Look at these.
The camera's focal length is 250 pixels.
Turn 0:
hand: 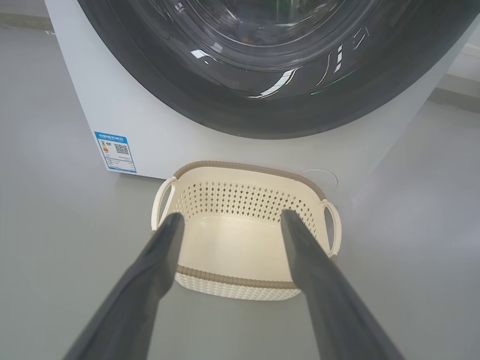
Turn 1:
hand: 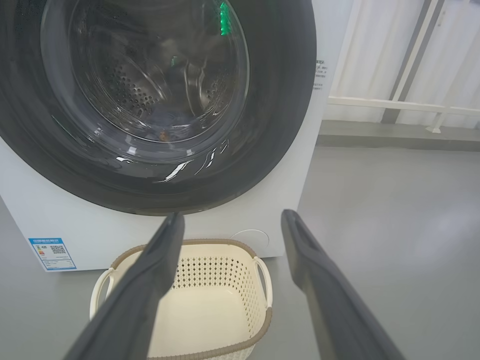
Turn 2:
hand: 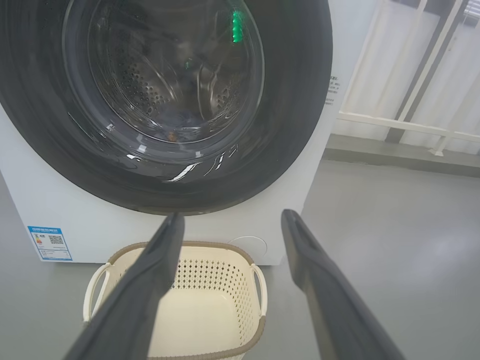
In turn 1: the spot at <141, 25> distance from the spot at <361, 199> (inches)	34
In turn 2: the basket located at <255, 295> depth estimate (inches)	17
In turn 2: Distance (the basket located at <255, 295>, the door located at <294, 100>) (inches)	13
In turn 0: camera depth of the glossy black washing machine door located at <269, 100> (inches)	14
